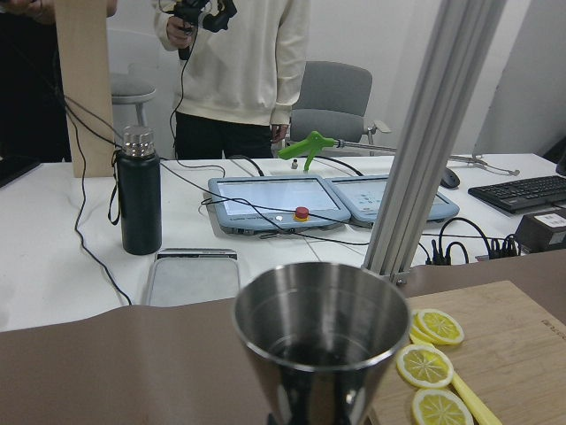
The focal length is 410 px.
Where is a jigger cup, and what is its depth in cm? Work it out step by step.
Location: (332, 371)
Endpoints: (243, 343), (404, 343)
Span in the image = 404 - 243 = 161 px
Real span ≈ 7.2 cm
Distance from the camera = focal length * real span / span in the image = 410 * 7.2 / 161 = 18.3 cm
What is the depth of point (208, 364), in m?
0.441
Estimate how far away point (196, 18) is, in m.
0.979
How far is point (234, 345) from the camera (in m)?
0.468
